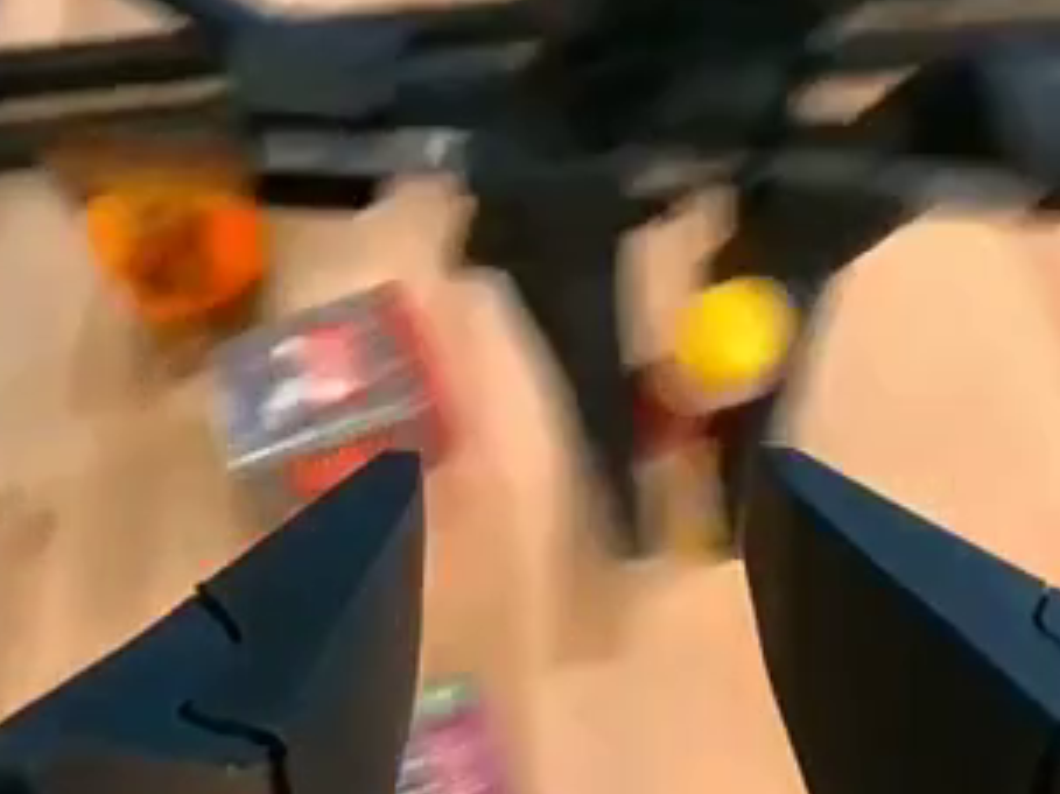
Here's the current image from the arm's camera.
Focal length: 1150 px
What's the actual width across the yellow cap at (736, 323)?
20 millimetres.
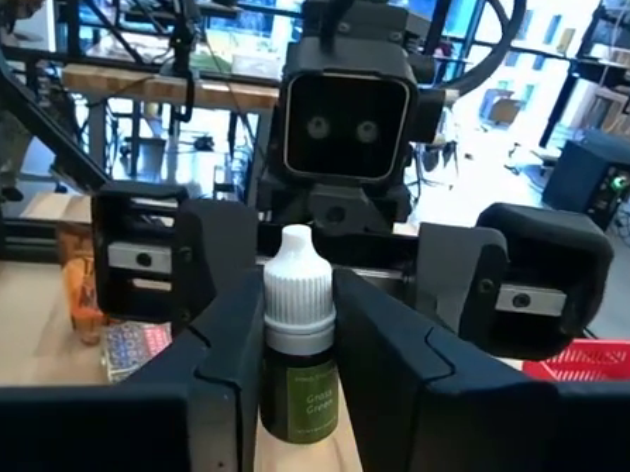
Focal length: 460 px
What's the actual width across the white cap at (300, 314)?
14 millimetres.
